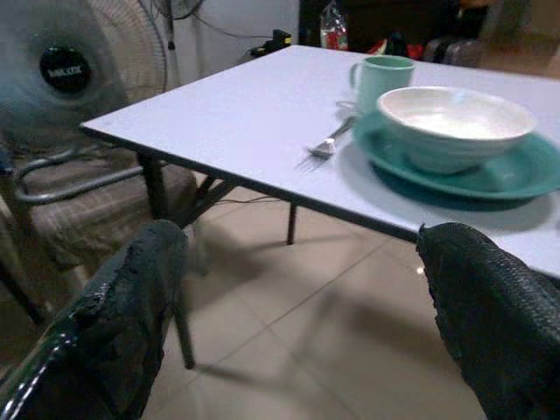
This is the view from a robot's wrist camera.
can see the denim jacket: no
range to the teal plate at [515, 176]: 37 centimeters
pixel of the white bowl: [455, 122]
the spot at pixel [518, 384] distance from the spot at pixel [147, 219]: 88 centimeters
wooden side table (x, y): can't see any wooden side table
